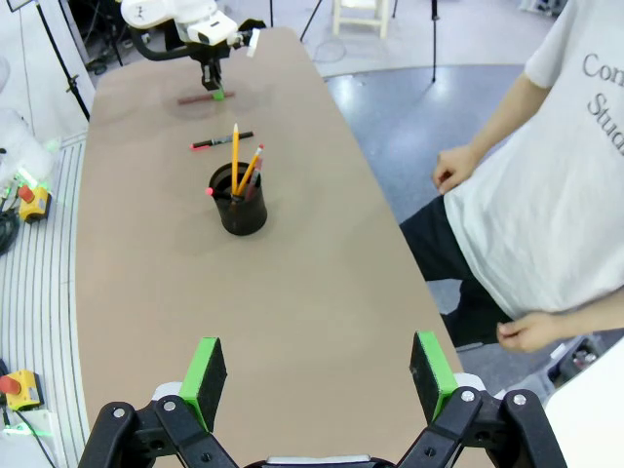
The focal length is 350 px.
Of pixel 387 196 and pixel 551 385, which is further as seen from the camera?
pixel 387 196

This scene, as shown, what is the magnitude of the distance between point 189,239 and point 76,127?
1.844m

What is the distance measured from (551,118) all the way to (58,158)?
48.20 inches

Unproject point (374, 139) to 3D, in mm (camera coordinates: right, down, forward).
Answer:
(365, -595, 2000)

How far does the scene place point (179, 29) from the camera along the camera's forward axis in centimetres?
57.9

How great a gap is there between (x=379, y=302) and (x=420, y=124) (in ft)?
6.042

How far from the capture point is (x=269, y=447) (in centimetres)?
44.1

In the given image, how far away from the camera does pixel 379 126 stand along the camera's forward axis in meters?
2.062

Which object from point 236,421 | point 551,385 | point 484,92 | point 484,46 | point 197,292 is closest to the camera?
point 236,421

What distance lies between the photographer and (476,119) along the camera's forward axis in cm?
213.2

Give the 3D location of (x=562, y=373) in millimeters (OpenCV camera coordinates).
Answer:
(1075, 570, 1181)

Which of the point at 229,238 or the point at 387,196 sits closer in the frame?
the point at 229,238

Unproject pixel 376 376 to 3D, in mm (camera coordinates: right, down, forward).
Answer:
(95, 199, 491)

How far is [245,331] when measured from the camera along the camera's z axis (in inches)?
20.53

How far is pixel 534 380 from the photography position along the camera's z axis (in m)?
1.182

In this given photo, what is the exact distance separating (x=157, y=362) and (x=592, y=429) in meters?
0.764

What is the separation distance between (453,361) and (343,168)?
15.80 inches

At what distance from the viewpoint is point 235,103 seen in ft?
2.486

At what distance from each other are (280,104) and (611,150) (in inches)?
25.82

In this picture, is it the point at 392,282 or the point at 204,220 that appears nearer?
the point at 392,282

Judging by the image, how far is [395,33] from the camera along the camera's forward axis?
8.643 feet

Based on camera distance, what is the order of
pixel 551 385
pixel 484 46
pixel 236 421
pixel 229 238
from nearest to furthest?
1. pixel 236 421
2. pixel 229 238
3. pixel 551 385
4. pixel 484 46

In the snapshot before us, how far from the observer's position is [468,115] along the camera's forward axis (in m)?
2.144
